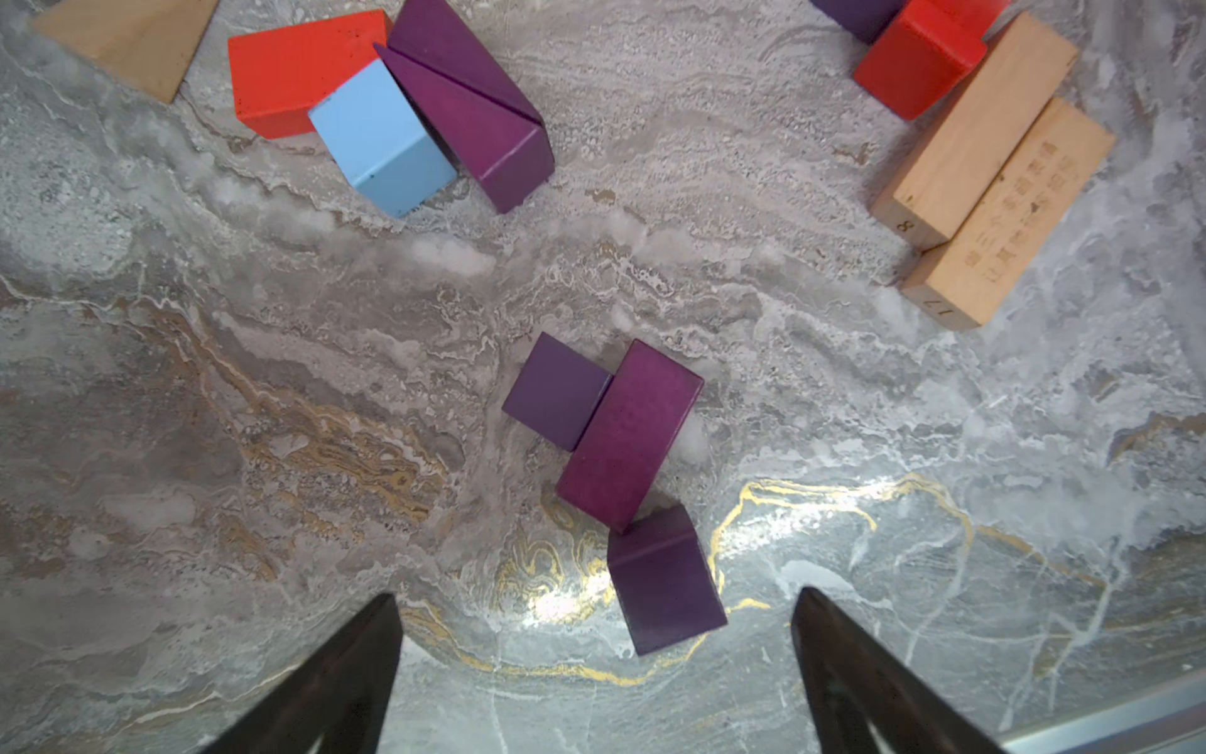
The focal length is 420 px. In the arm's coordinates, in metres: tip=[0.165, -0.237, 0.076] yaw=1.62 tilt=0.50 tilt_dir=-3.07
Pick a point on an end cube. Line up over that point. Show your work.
End cube: at (666, 582)
Where the gripper would land: (601, 528)
Error right in the image ≈ 0.020 m
Error up in the image ≈ -0.011 m
Image right, in the arm's axes = (cos(yaw), sin(yaw)) = (cos(1.62), sin(1.62)) = (-0.049, 0.999)
Image up, in the arm's axes = (-sin(yaw), cos(yaw)) = (-0.999, -0.049)
Move = error right × image right + error up × image up = 0.020 × (-0.049, 0.999) + (-0.011) × (-0.999, -0.049) = (0.010, 0.021) m
New position = tip + move = (0.165, -0.237) + (0.010, 0.021) = (0.175, -0.216) m
Length of the move = √(0.010² + 0.021²) = 0.023 m
Lined up to begin with (within 0.02 m)? 0.023 ≥ 0.02, so no
